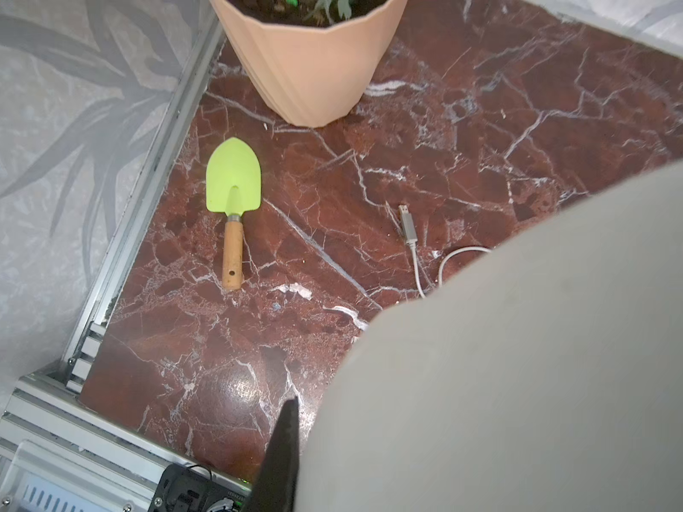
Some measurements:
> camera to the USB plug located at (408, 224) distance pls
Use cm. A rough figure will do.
39 cm.
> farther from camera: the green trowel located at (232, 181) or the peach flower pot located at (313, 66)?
The green trowel.
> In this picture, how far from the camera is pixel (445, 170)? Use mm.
404 mm.
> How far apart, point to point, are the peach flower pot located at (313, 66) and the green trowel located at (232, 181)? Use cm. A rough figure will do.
18 cm.
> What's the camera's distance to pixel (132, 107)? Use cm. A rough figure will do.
36 cm.
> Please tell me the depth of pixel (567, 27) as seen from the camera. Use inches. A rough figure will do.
17 in.
